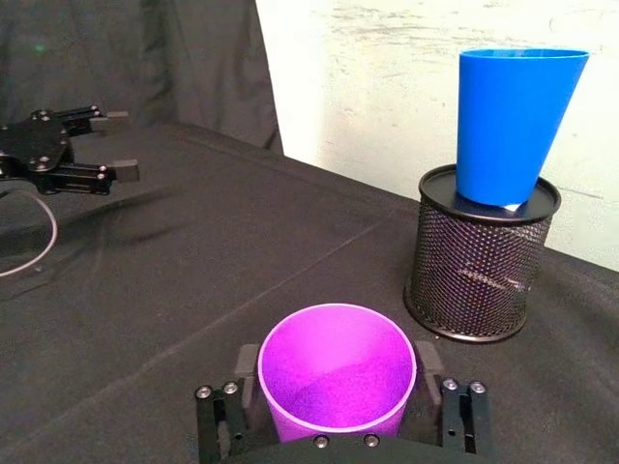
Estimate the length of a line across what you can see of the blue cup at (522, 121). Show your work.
Real size ≈ 9.1 cm
Edge pixels: (520, 203), (524, 49)
Size in pixels = √((524 − 520)² + (203 − 49)²) = 154 px
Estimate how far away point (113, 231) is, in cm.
41.3
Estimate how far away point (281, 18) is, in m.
0.886
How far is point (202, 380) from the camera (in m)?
0.243
